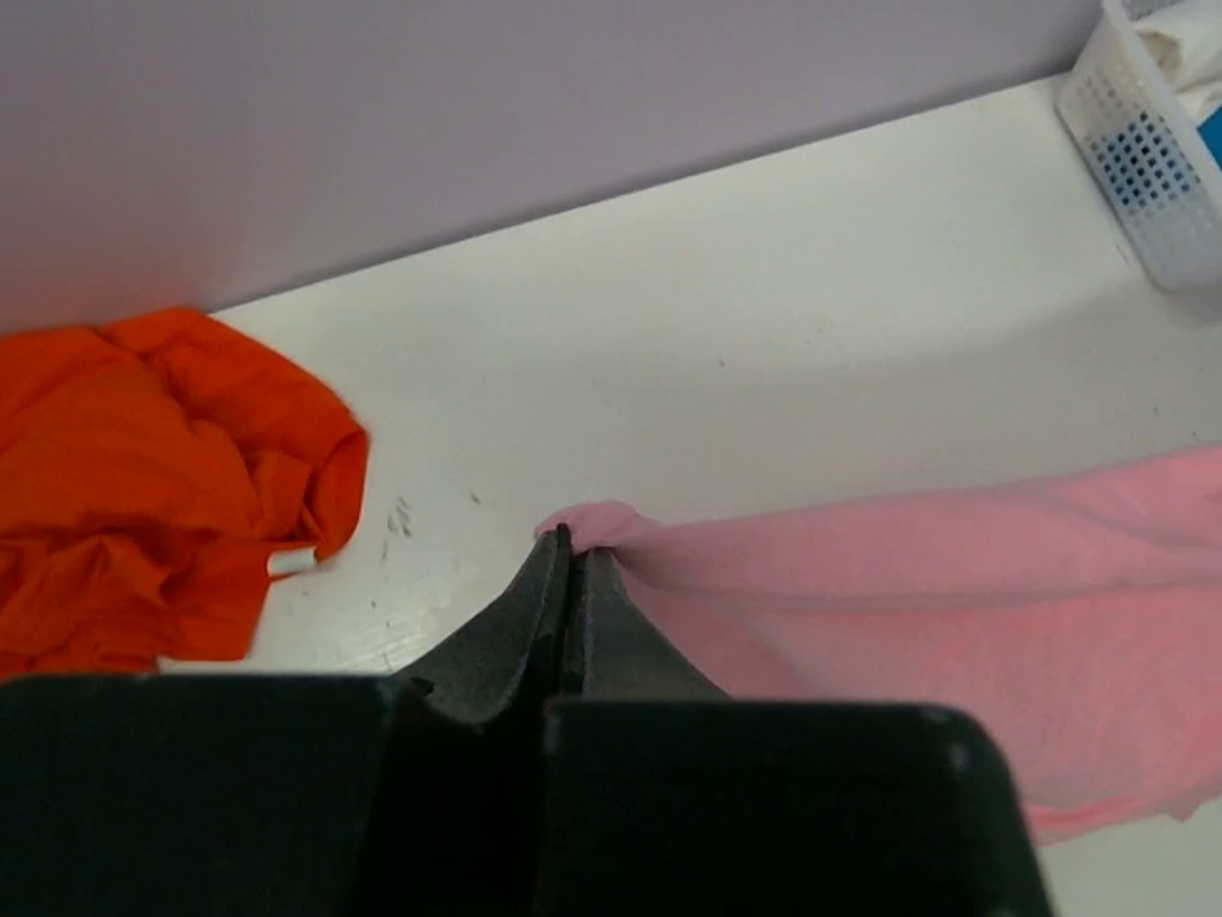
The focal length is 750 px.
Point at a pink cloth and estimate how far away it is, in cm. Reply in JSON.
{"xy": [1051, 610], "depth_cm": 49.5}
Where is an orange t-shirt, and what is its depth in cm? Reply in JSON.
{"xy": [172, 453], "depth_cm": 40.1}
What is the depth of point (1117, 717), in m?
0.480
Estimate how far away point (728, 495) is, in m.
0.512
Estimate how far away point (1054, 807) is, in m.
0.477
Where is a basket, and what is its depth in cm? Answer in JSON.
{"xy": [1138, 142], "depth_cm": 55.7}
